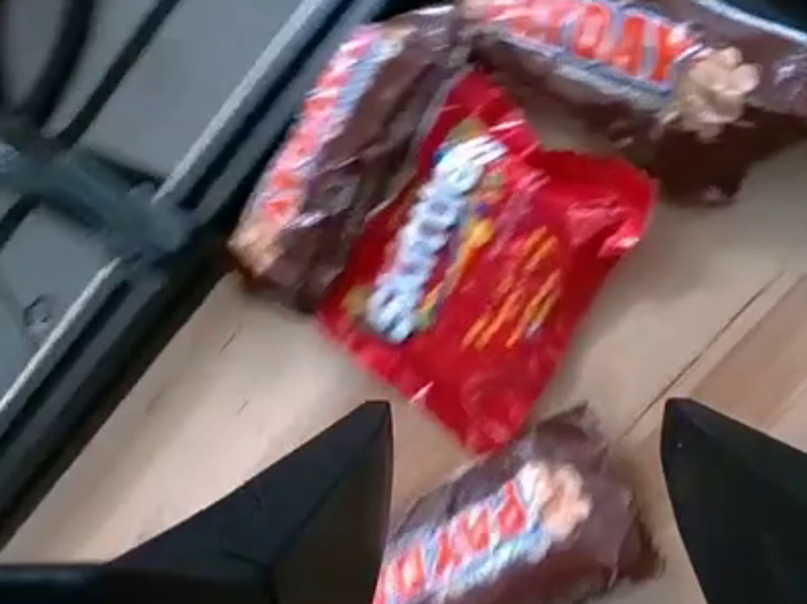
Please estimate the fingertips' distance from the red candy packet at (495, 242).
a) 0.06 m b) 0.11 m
a)
